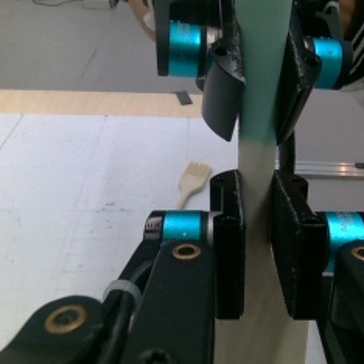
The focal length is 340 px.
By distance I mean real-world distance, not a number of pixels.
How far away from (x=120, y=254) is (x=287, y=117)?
29.5 centimetres

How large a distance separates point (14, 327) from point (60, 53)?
208.8 cm

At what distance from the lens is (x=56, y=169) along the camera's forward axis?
1.483ft

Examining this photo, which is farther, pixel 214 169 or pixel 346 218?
pixel 214 169

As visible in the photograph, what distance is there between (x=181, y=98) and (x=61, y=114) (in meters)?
0.198

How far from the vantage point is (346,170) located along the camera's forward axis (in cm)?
131.8

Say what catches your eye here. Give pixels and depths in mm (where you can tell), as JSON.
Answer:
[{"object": "handle", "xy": [258, 67]}, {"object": "pale blade", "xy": [255, 161], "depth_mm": 95}]

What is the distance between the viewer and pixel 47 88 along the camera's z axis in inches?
71.61

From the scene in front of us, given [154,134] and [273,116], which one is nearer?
[273,116]

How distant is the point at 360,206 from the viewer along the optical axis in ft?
3.922

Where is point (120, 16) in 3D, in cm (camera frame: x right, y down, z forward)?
(-44.6, -122.7, 256.7)

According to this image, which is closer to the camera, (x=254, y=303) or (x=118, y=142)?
(x=254, y=303)

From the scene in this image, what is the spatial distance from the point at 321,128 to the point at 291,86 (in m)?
1.589

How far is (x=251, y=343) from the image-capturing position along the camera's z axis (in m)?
0.103

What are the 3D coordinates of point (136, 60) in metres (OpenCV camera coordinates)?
(-0.266, -0.728, 2.059)

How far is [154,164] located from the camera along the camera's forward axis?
45.7 cm

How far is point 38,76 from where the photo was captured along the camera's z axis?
1.900m

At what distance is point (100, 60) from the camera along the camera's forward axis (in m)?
2.050
